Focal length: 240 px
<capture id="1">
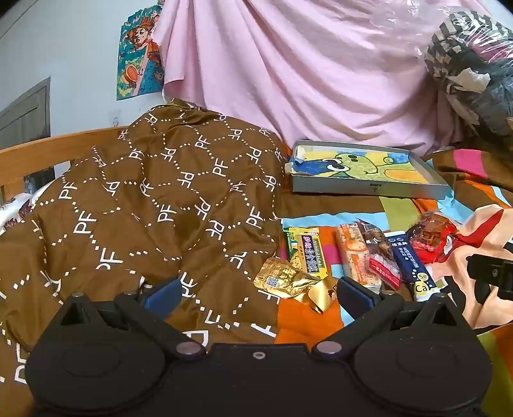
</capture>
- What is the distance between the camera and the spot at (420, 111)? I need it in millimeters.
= 589
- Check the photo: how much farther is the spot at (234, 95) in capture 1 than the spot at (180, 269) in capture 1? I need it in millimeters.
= 336
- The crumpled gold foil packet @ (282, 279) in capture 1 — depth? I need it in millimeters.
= 280
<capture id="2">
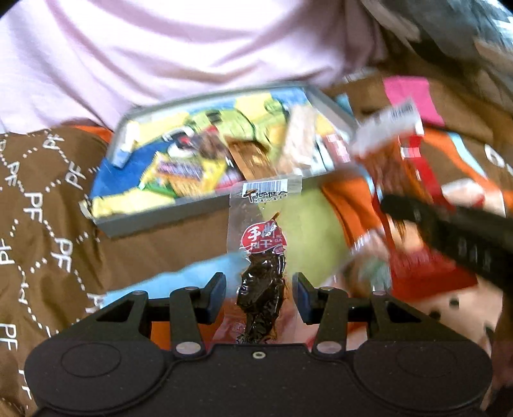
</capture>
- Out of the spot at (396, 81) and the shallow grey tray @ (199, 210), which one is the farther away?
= spot at (396, 81)
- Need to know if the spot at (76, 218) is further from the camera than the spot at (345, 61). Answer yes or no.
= no
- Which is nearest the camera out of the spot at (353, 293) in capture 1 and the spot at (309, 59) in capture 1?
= spot at (353, 293) in capture 1
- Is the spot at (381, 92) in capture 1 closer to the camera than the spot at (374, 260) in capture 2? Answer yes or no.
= no
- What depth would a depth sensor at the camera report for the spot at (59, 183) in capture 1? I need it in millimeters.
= 239
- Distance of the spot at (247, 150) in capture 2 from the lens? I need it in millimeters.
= 279
